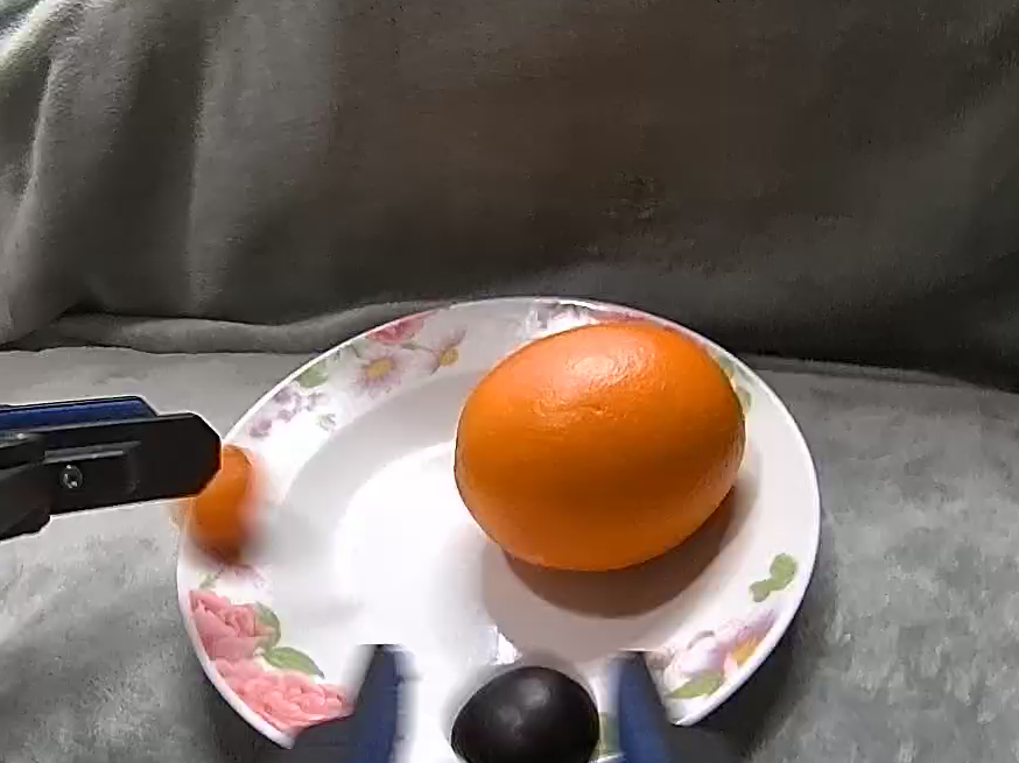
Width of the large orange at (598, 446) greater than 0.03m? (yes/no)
Yes

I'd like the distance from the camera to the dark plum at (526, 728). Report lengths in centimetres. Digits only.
11.2

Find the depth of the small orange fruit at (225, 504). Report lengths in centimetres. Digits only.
19.0

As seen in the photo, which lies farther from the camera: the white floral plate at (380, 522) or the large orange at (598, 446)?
white floral plate

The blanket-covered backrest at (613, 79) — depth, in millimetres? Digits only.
205

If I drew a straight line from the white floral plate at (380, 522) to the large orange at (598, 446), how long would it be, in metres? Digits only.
0.089

